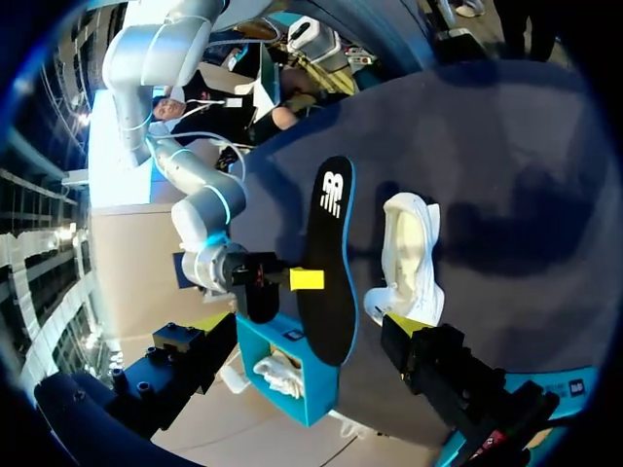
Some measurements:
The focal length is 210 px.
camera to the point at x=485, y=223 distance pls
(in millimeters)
263 millimeters
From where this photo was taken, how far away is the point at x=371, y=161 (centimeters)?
42.5 centimeters
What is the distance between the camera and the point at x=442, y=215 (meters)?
0.325 meters
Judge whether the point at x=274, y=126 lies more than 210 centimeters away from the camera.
No
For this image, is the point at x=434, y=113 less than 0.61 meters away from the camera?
Yes
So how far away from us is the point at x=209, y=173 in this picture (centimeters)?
43.4 centimeters
